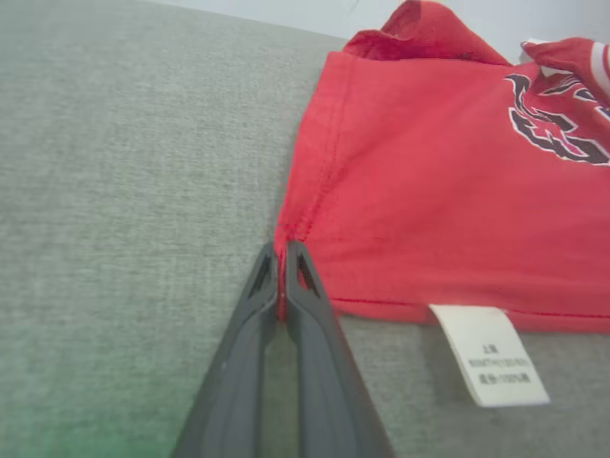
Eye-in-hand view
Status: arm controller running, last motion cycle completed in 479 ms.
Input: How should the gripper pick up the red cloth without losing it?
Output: Pinch the cloth firmly at its corner and lift slowly so it doesn't slip out.
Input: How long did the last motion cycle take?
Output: 479 ms
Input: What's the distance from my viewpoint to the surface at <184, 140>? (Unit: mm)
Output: 129
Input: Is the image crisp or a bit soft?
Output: A bit soft and grainy
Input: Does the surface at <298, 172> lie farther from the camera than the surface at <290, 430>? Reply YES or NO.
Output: YES
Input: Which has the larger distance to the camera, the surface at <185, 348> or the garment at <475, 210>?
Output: garment at <475, 210>
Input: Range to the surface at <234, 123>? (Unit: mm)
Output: 145
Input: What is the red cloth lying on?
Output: A grey-green fabric surface
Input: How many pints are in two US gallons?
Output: 16 pints
